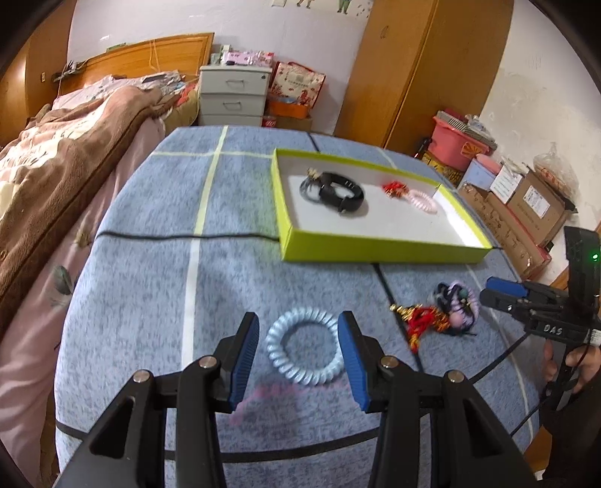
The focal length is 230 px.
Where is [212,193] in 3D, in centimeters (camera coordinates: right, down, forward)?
(-8.7, -6.7, 22.1)

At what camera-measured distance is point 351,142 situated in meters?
0.413

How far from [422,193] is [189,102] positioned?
1.192 meters

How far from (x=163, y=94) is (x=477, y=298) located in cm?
148.4

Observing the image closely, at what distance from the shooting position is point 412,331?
0.149 metres

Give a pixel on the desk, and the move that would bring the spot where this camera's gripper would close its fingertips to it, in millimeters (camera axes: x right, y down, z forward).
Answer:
(150, 300), offset (-98, -6, 0)

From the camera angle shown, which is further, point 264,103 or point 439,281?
point 264,103

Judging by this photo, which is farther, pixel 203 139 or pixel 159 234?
pixel 203 139

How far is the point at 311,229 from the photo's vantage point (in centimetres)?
21.3

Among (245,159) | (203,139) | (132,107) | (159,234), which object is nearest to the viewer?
(159,234)

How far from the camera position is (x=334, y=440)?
0.100 meters

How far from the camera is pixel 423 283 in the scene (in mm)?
200

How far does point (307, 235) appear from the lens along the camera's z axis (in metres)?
0.163

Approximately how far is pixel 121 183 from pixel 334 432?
0.608m

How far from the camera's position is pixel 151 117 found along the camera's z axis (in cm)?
56.7

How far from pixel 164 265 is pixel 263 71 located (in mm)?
1259

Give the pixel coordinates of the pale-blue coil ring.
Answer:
(305,352)

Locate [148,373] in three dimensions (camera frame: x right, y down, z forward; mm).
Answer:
(-54, 42, 64)

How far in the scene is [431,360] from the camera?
14.5 centimetres
